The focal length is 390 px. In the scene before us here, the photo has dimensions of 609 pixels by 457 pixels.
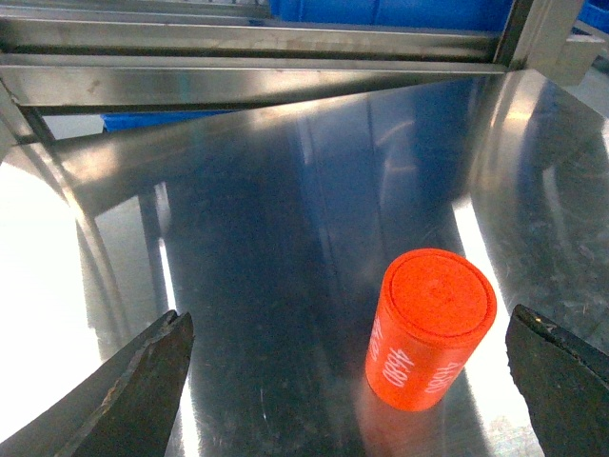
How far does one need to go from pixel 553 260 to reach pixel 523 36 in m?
0.355

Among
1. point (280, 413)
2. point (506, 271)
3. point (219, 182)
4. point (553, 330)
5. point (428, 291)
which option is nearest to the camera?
point (553, 330)

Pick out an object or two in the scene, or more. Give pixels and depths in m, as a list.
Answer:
- capacitor (430,329): 0.151 m

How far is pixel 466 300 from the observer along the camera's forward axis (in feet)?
0.522

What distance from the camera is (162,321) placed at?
93mm

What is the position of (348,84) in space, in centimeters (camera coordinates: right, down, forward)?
(4.6, -18.8, 47.4)

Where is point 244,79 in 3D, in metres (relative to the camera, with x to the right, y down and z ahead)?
(-0.077, -0.176, 0.431)

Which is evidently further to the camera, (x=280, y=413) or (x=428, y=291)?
(x=280, y=413)

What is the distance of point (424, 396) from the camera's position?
0.595 feet

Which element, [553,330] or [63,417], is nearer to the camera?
[63,417]

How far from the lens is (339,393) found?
213 millimetres

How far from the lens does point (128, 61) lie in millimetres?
396

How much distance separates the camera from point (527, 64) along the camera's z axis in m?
0.518

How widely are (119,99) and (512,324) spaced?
439 mm

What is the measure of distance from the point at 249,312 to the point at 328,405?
7.8cm

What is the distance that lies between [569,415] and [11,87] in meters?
0.486

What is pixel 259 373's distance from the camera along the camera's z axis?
0.221 metres

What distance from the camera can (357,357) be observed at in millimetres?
228
